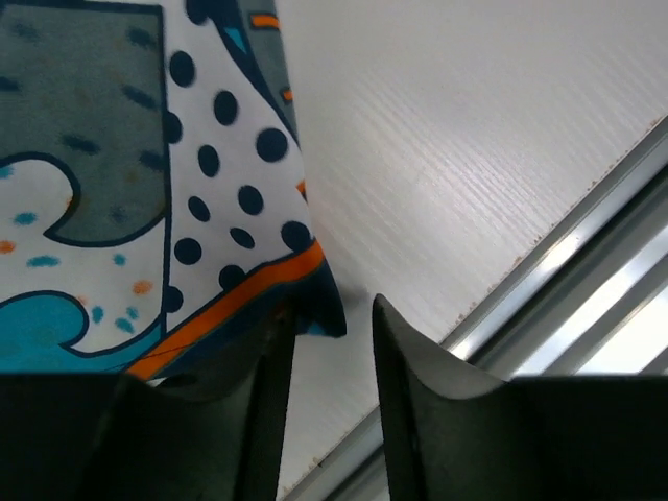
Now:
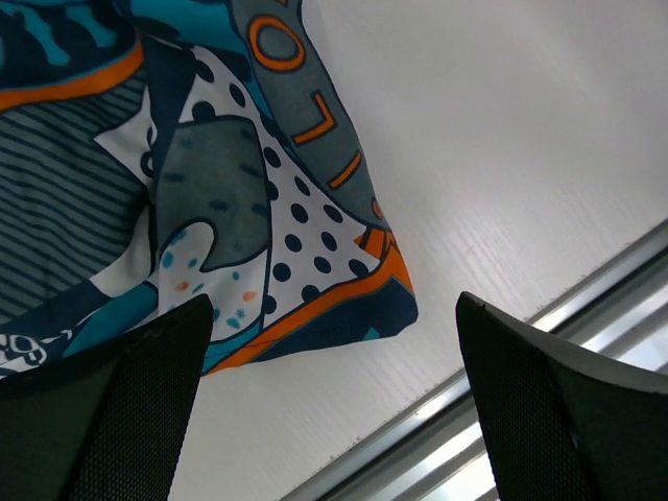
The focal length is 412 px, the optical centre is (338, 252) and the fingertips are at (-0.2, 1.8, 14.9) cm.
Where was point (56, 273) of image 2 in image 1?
out of view
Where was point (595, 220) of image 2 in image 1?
[601, 97]
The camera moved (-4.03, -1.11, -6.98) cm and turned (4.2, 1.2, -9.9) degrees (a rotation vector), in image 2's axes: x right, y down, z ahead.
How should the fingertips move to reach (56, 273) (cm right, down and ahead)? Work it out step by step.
Same point in image 1: out of view, so can't triangulate
Depth ≈ 16.9 cm
Right of the camera = (x - centre x) × depth / focal length = (56 - 338) × 16.9 / 412 = -11.6 cm
Down from the camera = (y - centre y) × depth / focal length = (273 - 252) × 16.9 / 412 = 0.9 cm
Offset = (right, down, depth) - fingertips = (-11.6, 0.9, 16.9) - (-0.2, 1.8, 14.9) = (-11.4, -0.9, 2.0) cm
Between the fingers? no
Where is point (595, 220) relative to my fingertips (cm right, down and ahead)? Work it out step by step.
Same point in image 1: (601, 97)
Lens distortion: small
Without the rotation = (601, 97) rotated by (-4.2, -1.2, 9.9) degrees = (603, 177)
Shift in y = 177 - 220 = -43 px
Pixels from centre = 177 - 252 = -75 px
Depth = (focal length × move down - pixels from centre × move ahead) / shift = (412 × (-1.11) - (-75) × (-6.98)) / (-43) = (-457.32 - 523.5) / (-43) = -980.82 / (-43) = 22.8 cm
Right of the camera = (x - centre x) × depth / focal length = (595 - 338) × 22.8 / 412 = 14.2 cm
Down from the camera = (y - centre y) × depth / focal length = (220 - 252) × 22.8 / 412 = -1.8 cm
Offset = (right, down, depth) - fingertips = (14.2, -1.8, 22.8) - (-0.2, 1.8, 14.9) = (14.4, -3.6, 7.9) cm
Between the fingers? no
